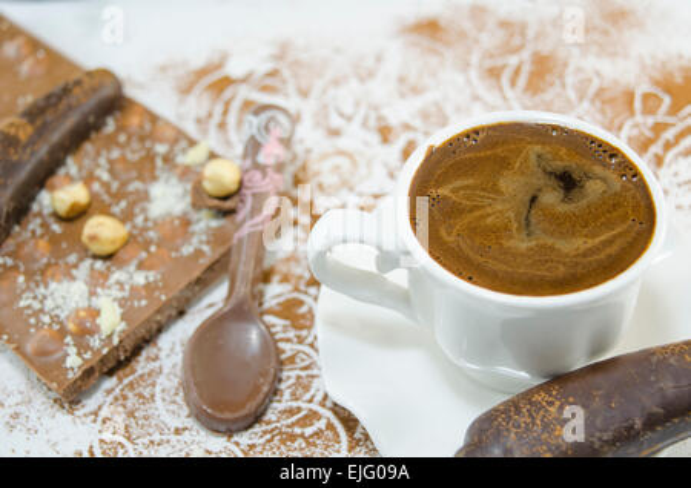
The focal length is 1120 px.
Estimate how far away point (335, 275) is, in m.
0.272
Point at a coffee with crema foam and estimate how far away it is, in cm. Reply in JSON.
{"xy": [533, 209], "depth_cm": 26.4}
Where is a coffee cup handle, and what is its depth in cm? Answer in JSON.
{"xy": [350, 275], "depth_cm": 27.4}
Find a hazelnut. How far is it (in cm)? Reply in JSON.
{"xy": [103, 235], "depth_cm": 31.5}
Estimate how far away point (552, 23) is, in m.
0.384
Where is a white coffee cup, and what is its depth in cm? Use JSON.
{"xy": [478, 310], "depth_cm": 25.1}
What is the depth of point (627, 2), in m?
0.386
